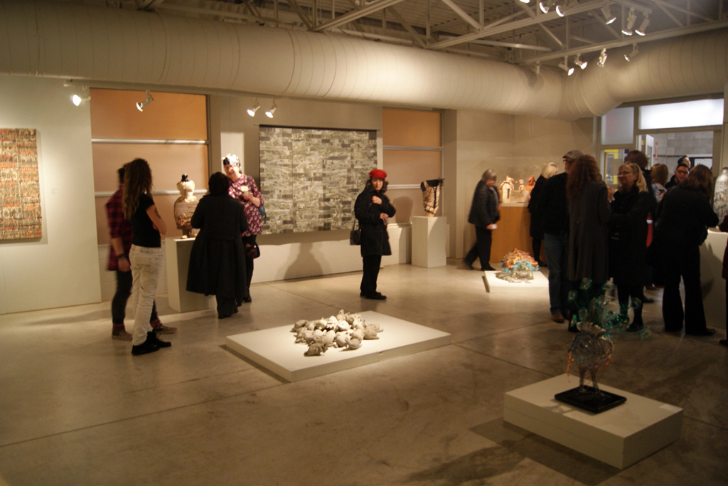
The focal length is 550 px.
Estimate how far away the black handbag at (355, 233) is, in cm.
711.0
